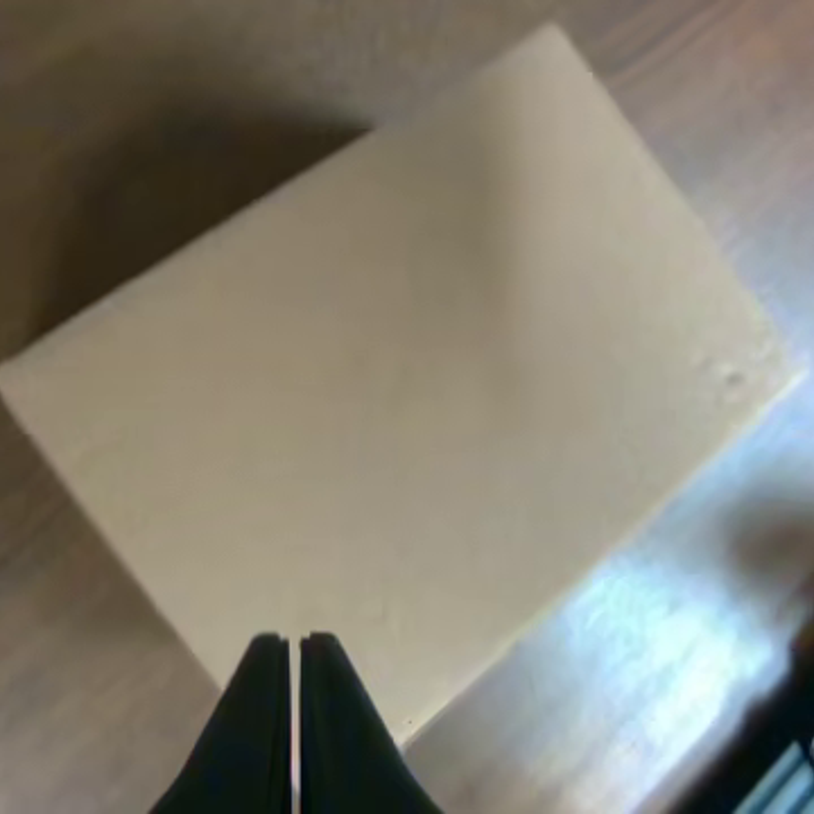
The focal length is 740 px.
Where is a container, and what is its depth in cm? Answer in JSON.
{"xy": [394, 430], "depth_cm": 20.9}
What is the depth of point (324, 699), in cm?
7.4
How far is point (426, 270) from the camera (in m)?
0.211
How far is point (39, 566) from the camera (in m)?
0.278
